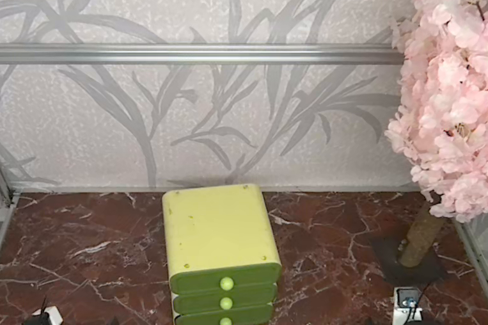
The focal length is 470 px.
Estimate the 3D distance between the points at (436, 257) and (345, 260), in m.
0.213
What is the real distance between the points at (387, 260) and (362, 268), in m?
0.062
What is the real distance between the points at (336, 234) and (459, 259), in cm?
28.4
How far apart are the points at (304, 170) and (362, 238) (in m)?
0.235
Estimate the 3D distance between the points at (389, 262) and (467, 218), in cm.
25.0
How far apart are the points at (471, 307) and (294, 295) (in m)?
0.382
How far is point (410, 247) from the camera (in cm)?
103.1
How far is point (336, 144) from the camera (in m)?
1.173
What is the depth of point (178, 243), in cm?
83.8
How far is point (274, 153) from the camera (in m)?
1.192
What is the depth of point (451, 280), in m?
1.061
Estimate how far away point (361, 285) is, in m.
1.053
